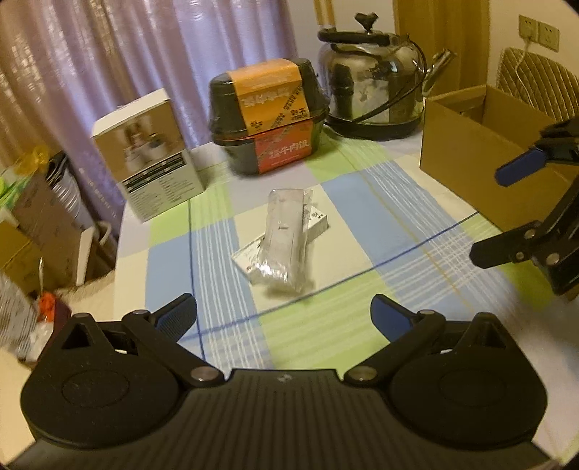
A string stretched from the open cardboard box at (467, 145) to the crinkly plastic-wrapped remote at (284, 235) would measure 27.1 cm.
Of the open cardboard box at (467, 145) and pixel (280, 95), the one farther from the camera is pixel (280, 95).
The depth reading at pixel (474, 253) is 13.4 cm.
